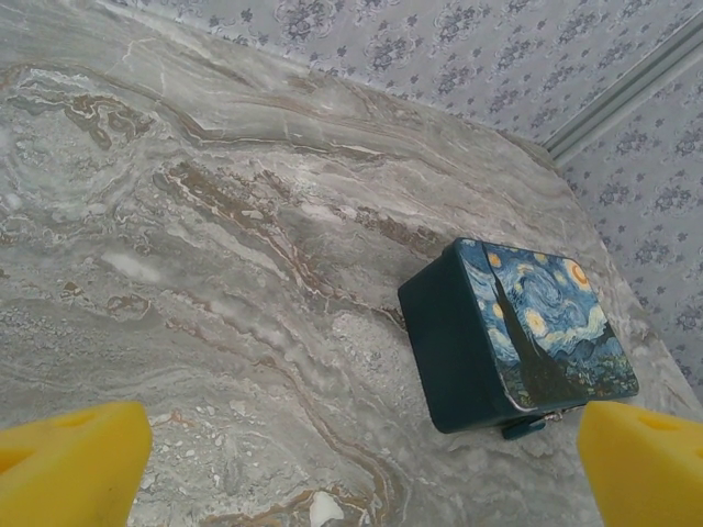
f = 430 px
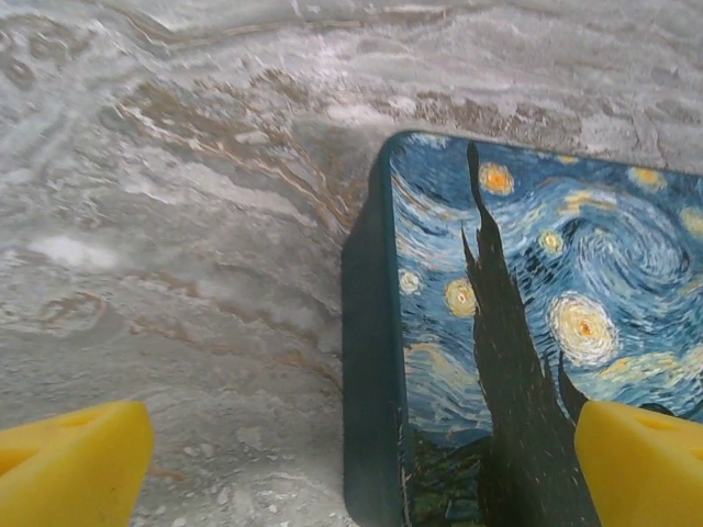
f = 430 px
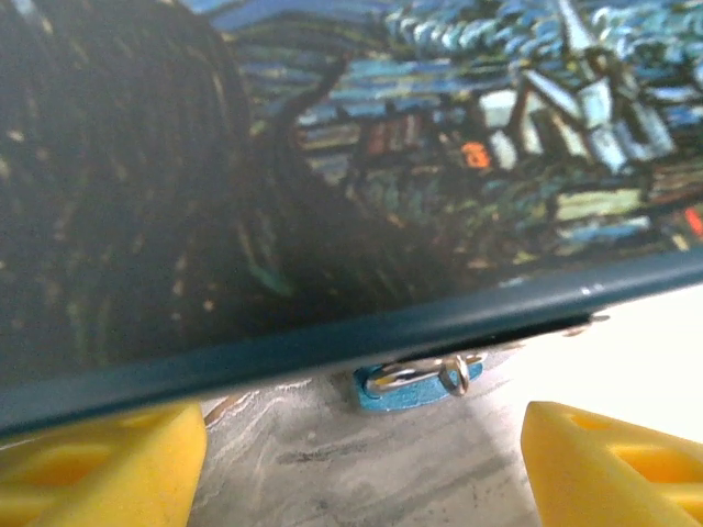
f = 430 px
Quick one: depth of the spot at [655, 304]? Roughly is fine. roughly 0.12 m
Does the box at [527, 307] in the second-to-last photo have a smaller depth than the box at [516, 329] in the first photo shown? yes
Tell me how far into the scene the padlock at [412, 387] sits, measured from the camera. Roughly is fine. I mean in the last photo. roughly 0.10 m
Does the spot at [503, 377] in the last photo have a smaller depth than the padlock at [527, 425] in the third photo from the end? yes
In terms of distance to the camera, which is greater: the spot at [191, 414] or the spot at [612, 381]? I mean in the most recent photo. the spot at [612, 381]
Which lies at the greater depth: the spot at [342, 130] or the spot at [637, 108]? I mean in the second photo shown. the spot at [637, 108]
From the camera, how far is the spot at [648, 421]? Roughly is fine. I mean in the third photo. roughly 0.11 m
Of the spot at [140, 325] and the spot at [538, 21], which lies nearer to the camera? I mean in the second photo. the spot at [140, 325]
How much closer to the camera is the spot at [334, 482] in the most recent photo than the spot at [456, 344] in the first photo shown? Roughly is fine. 0.20 m
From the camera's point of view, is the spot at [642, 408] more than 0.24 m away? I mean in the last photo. no
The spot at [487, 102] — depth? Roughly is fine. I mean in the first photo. roughly 0.65 m
